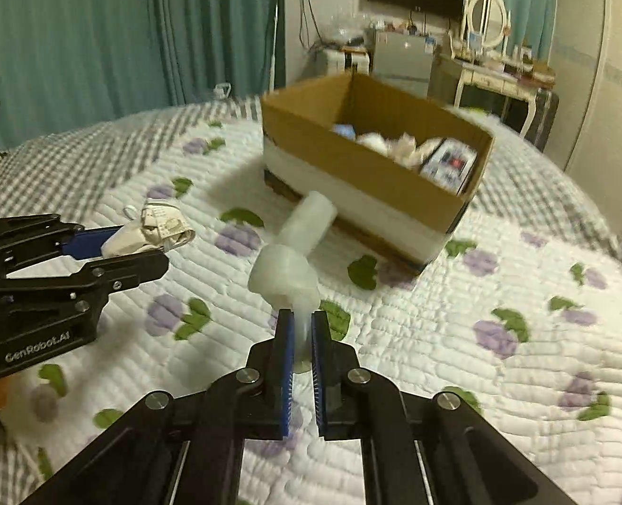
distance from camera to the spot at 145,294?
252 millimeters or so.

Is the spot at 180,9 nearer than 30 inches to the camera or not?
Nope.

